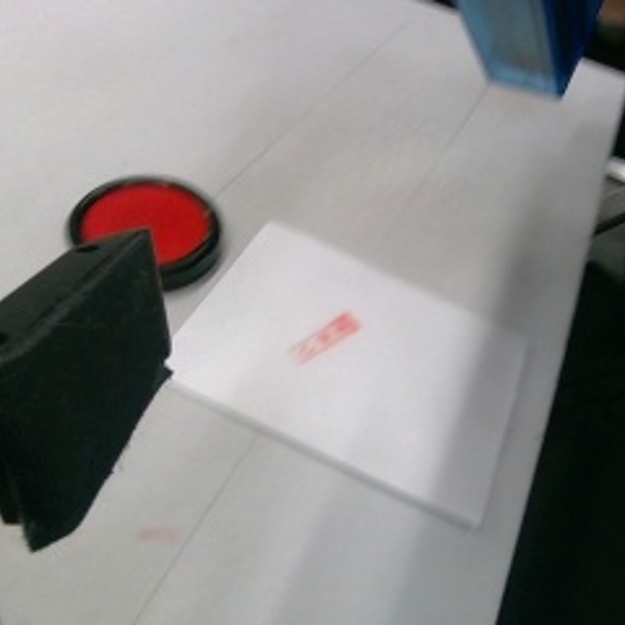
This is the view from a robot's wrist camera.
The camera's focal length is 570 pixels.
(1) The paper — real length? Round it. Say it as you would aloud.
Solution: Fifteen centimetres.
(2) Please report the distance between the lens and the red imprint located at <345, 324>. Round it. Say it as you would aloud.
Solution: Twenty-seven centimetres.
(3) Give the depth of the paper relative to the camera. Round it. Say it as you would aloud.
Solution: Twenty-five centimetres.
